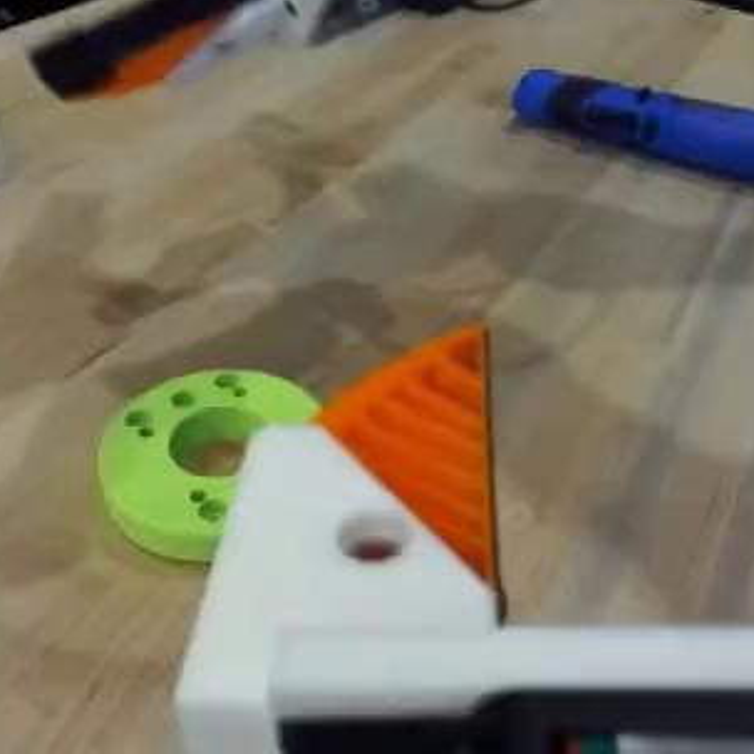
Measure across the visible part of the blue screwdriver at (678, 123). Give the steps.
True size ≈ 4.1 cm
Edges: (671, 159), (684, 98)
Apparent size = sqrt((684 - 671)^2 + (159 - 98)^2) = 62 px
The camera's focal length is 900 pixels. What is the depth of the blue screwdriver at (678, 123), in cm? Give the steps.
Depth = focal length * true size / apparent size = 900 * 4.1 / 62 = 59.5 cm
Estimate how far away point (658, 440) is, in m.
0.408
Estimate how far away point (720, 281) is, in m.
0.518
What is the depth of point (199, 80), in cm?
64.3
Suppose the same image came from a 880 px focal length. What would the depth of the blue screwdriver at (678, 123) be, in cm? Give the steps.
Depth = focal length * true size / apparent size = 880 * 4.1 / 62 = 58.2 cm
